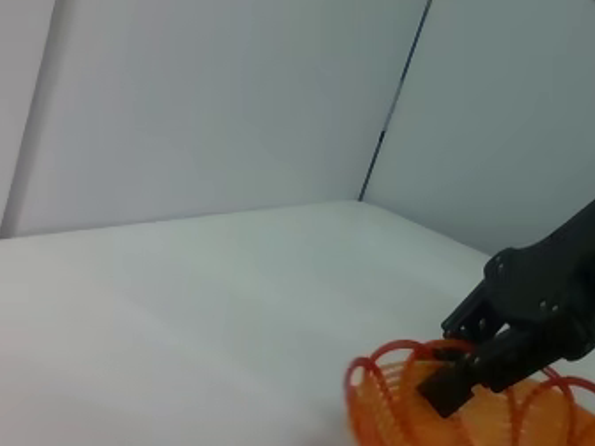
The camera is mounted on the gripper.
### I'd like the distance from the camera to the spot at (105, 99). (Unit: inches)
23.4 in

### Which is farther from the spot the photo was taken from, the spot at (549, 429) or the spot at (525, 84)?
the spot at (525, 84)

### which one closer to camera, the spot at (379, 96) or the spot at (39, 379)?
the spot at (39, 379)

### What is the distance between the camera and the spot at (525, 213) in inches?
34.1 in

